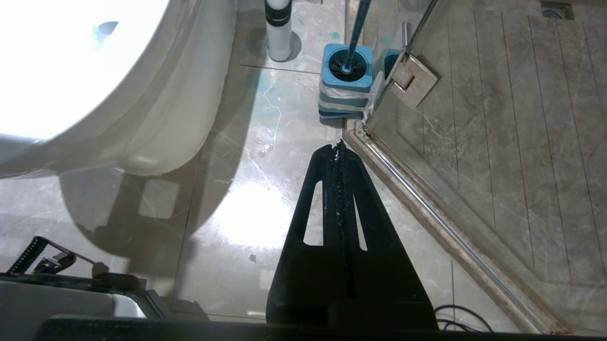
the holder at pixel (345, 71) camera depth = 60.3 centimeters
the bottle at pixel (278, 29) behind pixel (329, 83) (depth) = 10.1 centimeters
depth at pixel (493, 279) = 60.5 centimeters
